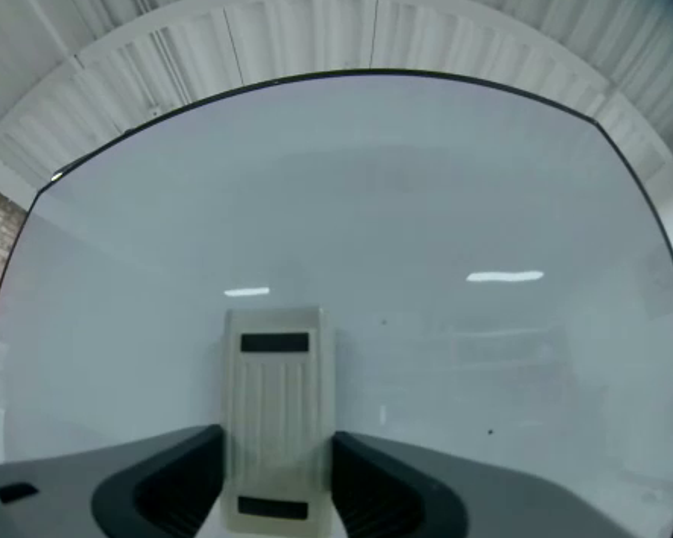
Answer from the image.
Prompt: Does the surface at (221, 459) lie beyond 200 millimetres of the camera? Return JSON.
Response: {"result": false}

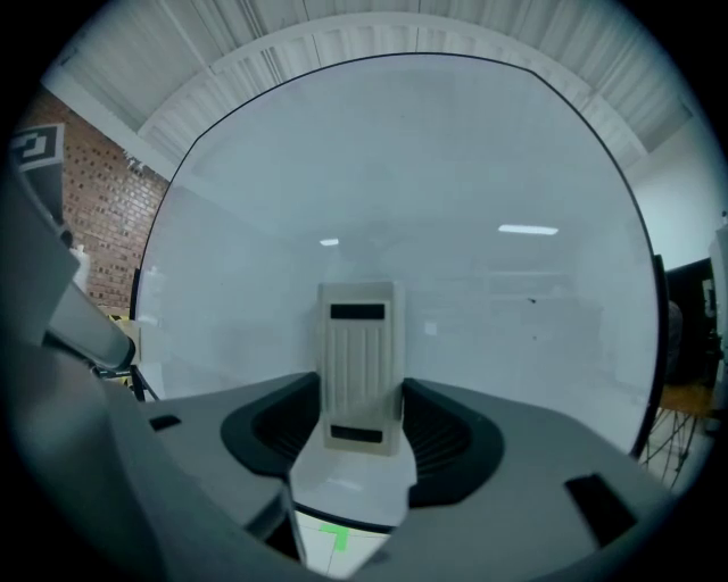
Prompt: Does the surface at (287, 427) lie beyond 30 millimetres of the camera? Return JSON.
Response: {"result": true}

